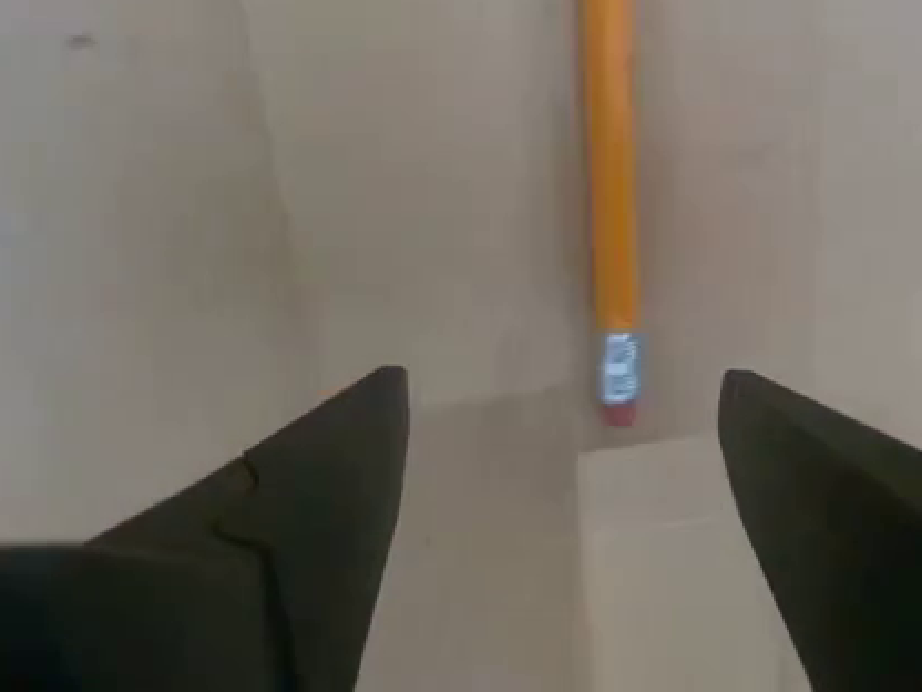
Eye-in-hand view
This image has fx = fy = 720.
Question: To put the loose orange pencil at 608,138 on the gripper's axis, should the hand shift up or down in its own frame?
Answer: Up

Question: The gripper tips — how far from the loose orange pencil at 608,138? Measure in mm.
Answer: Approx. 45 millimeters

